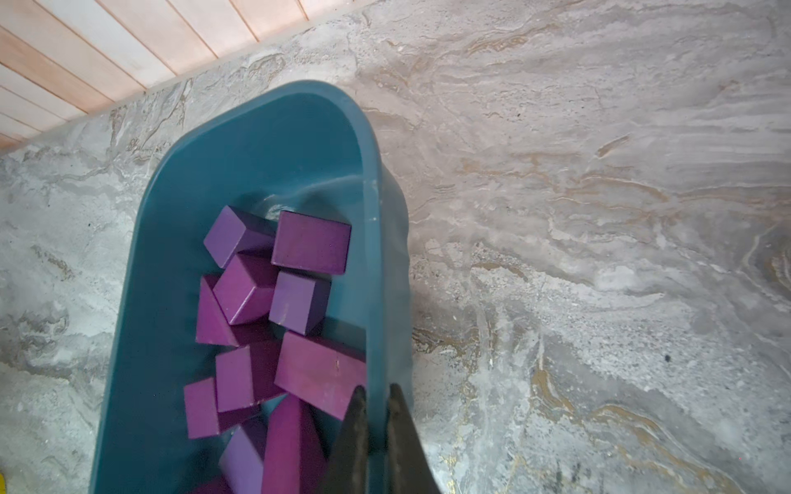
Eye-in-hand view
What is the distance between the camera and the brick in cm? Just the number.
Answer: 16.3
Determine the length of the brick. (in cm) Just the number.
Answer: 4.2
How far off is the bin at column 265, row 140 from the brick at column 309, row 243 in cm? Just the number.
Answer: 6.0
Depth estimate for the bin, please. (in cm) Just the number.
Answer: 15.8
